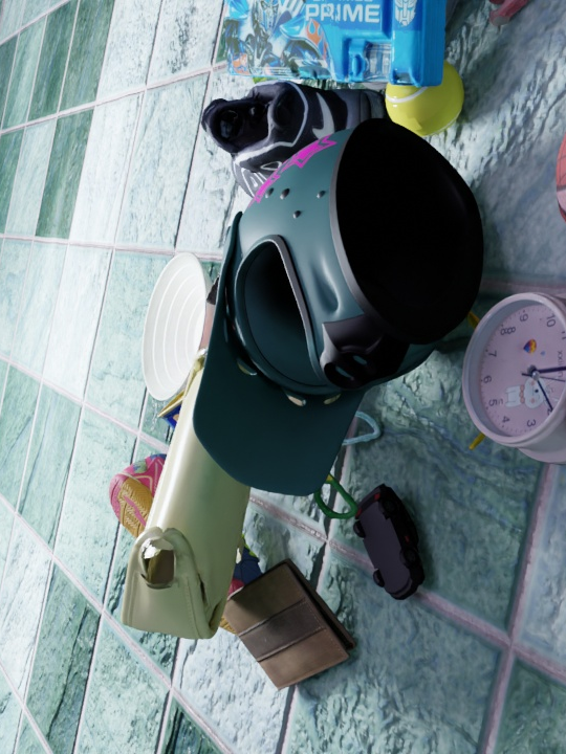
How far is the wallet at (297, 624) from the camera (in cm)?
85.5
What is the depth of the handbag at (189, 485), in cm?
82.9
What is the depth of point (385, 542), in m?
0.754
